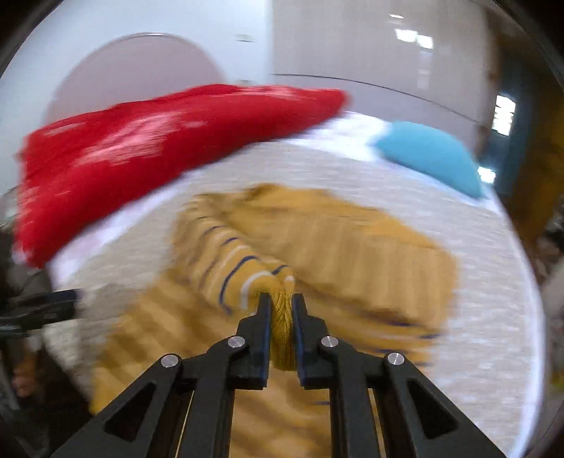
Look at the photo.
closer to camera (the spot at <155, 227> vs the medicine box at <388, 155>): No medicine box in this image.
pixel of the sweater: <353, 247>
